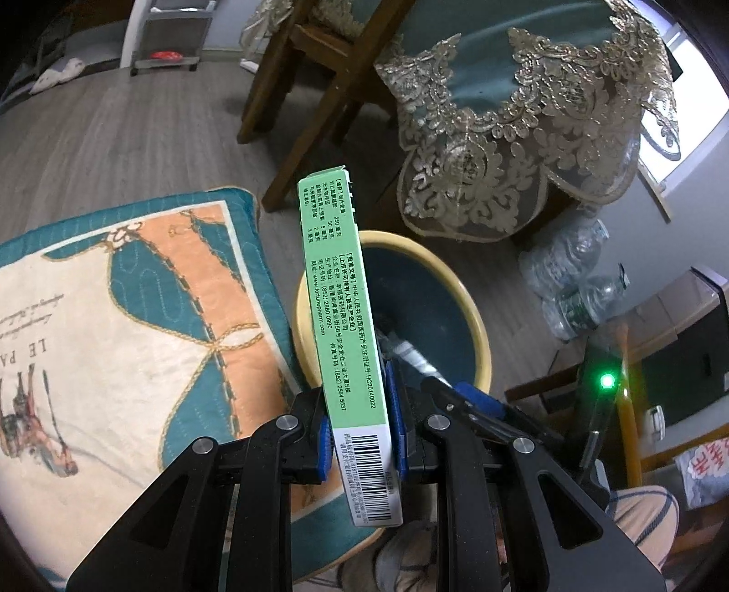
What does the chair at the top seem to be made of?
Brown wood
I need to know: is the point at (200, 186) nearer the camera than the point at (597, 386) is? True or false?
False
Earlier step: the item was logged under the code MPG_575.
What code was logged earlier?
MPG_575
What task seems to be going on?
Holding a medicine box over a bin
Could you figure out which of the point at (183, 386) and the point at (538, 280) is farther away?
The point at (538, 280)
The point at (160, 412) — depth?
6.6 in
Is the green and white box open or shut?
The box looks shut.
In this picture, how far from the camera is the wooden chair at (325, 104)?
16.4 in
